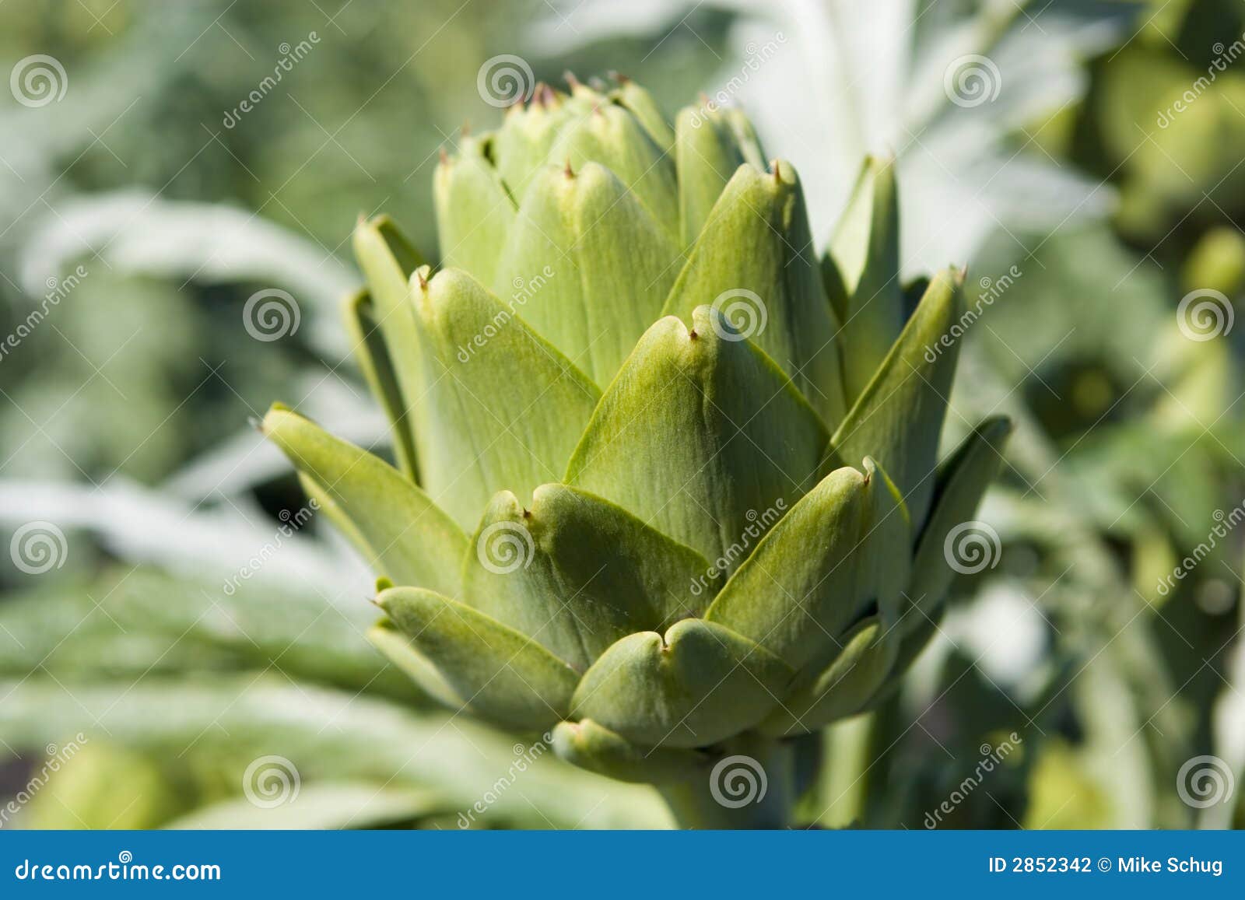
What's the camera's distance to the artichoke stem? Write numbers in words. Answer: two hundred sixty-nine millimetres
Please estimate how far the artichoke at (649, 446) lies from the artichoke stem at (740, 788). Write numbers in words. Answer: fifty-eight millimetres
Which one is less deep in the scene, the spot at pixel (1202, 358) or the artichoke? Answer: the artichoke
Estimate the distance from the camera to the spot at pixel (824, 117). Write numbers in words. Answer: three hundred seventy-eight millimetres
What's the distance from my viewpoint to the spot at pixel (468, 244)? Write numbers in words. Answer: two hundred sixty-four millimetres
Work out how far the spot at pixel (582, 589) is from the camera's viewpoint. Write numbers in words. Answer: two hundred forty-five millimetres
